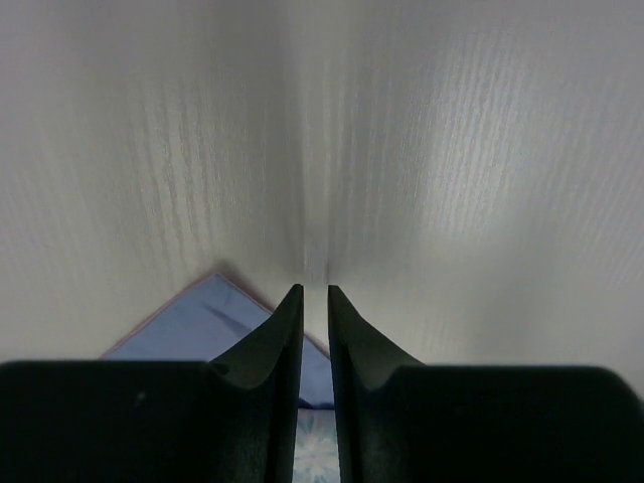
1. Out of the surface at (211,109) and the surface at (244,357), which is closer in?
surface at (244,357)
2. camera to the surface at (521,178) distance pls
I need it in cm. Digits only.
13.0
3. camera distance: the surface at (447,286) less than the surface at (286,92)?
No.
